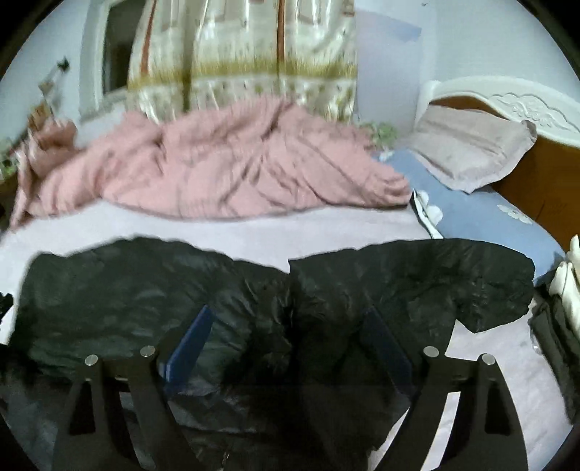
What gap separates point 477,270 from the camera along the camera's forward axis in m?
0.255

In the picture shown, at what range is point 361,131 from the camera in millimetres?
906

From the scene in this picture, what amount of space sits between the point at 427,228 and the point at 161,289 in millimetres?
499

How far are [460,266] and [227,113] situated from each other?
0.680 m

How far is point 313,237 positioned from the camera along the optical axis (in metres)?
0.384

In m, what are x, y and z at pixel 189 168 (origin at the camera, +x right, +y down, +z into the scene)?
(-0.229, -0.173, 0.453)

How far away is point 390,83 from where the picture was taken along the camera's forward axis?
88.3 cm

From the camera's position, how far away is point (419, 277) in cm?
27.8

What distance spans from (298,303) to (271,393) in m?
0.085

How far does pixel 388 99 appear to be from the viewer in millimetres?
942

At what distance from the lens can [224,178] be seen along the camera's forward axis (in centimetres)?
42.5

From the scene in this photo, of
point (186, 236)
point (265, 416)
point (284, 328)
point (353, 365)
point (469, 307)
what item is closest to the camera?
point (265, 416)

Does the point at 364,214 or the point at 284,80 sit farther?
the point at 284,80

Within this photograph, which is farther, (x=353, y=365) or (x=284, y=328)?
(x=284, y=328)

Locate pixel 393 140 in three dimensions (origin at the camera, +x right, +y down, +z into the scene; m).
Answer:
(0.562, -0.563, 1.014)

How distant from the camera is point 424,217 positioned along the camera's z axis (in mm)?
431

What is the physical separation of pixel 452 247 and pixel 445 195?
214 mm

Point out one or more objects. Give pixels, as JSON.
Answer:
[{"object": "beige pillow", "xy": [471, 145]}]
